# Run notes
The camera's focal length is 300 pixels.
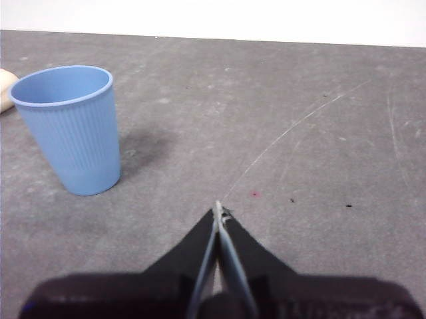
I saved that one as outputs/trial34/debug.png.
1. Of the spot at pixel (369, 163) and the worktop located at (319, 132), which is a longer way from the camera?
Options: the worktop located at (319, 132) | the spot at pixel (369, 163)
the worktop located at (319, 132)
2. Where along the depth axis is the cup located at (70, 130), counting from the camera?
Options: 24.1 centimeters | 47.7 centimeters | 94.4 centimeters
24.1 centimeters
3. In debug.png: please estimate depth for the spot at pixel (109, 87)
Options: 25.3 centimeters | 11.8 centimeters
25.3 centimeters
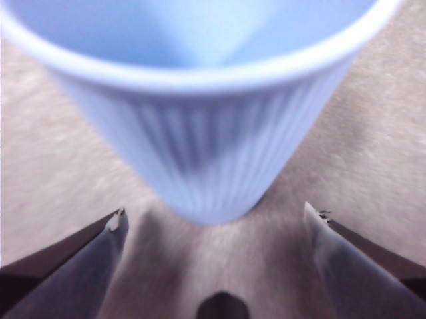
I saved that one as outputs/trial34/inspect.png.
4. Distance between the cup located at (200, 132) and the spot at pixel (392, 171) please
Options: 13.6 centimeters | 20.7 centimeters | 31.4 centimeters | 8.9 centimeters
13.6 centimeters
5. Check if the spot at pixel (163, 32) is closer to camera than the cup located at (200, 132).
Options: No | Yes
No
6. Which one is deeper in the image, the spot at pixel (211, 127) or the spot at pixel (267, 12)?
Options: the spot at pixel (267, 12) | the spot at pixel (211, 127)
the spot at pixel (267, 12)
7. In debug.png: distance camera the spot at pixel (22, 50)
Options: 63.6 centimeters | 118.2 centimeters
63.6 centimeters
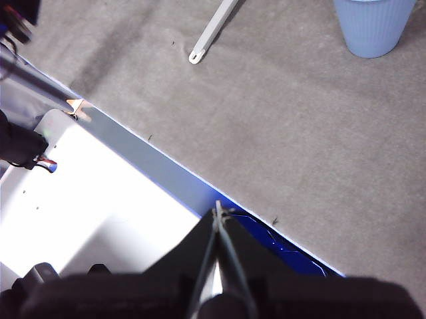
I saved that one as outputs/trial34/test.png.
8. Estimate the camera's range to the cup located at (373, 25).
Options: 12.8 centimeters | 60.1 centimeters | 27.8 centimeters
27.8 centimeters
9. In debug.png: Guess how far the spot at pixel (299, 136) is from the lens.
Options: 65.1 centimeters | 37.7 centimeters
37.7 centimeters
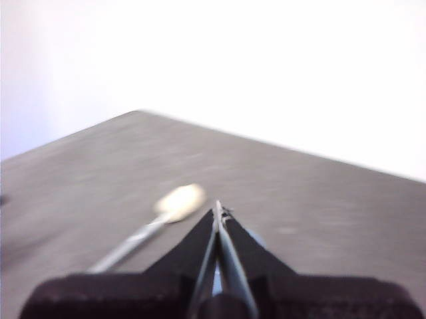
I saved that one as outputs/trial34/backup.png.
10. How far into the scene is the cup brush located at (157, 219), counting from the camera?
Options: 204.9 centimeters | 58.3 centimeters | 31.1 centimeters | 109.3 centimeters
58.3 centimeters
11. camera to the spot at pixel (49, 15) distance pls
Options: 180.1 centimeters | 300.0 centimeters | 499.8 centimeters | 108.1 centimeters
108.1 centimeters
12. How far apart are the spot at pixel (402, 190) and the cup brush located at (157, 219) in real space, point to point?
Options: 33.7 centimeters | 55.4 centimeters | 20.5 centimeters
55.4 centimeters
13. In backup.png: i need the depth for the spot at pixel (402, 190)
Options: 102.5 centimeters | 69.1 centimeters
69.1 centimeters
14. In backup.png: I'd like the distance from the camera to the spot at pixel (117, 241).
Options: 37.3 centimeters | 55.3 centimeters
55.3 centimeters
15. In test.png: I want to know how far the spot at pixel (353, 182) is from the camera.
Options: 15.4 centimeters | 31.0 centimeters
31.0 centimeters
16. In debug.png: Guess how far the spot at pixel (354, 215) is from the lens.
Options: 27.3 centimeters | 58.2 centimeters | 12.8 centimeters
27.3 centimeters
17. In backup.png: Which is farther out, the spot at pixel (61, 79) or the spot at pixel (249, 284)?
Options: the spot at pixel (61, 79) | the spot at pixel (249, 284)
the spot at pixel (61, 79)
